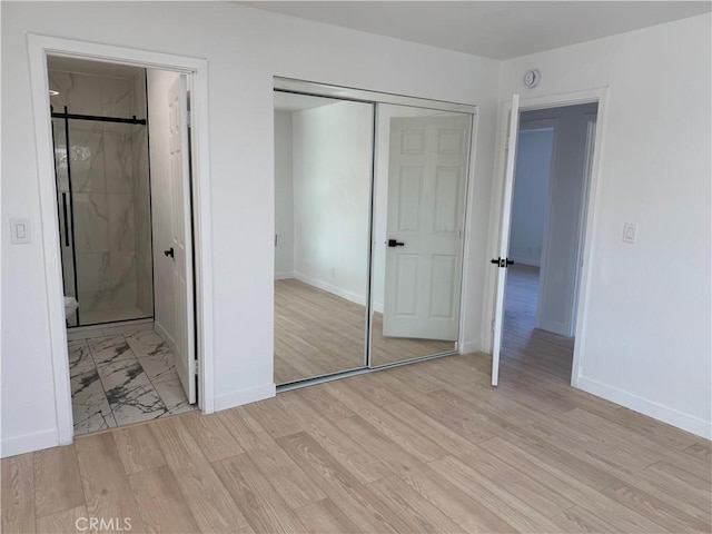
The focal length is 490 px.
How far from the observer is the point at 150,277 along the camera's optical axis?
4957 millimetres

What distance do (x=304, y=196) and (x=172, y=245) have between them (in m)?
1.03

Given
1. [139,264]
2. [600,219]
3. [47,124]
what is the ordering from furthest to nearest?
[139,264]
[600,219]
[47,124]

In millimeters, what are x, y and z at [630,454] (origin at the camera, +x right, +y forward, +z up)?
(1521, 2736, -1040)

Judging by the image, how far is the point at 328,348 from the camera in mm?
3918

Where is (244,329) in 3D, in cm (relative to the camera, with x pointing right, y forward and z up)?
(-72, 316, -40)

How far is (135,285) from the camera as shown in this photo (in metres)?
5.40

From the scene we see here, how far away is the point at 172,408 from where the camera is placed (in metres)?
3.12

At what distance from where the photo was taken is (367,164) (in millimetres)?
3668

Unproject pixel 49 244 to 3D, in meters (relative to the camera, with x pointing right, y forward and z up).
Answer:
(-1.53, 2.46, 0.11)

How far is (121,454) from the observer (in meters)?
2.59

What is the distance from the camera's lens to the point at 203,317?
3.00 metres

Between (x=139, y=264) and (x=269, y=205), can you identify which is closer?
(x=269, y=205)

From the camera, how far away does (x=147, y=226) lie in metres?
4.90

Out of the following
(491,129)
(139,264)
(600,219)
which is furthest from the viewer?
(139,264)

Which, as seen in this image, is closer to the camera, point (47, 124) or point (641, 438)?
point (47, 124)

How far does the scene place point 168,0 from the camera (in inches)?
103

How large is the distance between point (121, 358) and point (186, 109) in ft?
7.21

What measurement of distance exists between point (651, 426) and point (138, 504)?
293cm

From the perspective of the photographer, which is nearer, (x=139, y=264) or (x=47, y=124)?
(x=47, y=124)

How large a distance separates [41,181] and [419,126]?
2.54m

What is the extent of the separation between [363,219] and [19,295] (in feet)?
7.32

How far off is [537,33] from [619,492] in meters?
2.76
